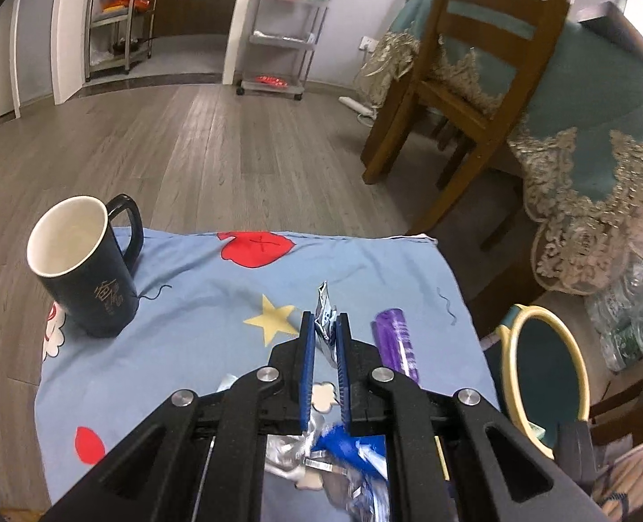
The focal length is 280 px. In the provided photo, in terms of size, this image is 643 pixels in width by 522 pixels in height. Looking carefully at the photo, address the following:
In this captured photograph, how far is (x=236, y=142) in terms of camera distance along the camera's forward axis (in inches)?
34.54

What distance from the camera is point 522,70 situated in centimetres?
31.8

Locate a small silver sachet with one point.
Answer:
(324, 308)

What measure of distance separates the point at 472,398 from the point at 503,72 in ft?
2.040

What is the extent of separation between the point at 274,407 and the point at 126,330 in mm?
223

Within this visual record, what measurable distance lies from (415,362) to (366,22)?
1673 millimetres

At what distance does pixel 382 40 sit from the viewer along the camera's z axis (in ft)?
2.117

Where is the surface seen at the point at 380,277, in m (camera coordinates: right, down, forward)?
(0.075, 0.021, 0.342)

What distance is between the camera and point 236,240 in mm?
304

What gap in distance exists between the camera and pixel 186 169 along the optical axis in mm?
727

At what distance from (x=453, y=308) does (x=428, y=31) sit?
0.727m

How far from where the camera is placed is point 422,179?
3.486 feet

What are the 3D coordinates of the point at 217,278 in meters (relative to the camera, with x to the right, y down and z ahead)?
(-0.108, 0.018, 0.271)

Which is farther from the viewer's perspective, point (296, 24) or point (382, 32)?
point (382, 32)

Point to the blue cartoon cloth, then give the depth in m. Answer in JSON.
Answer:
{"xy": [196, 322], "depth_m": 0.243}

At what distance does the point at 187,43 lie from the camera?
74.73 inches

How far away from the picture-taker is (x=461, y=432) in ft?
0.177

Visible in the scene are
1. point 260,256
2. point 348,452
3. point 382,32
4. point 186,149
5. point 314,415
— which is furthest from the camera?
point 382,32

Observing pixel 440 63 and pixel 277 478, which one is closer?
pixel 277 478

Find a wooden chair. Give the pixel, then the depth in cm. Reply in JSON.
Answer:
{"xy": [464, 76], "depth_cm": 49.2}

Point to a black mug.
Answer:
(83, 278)
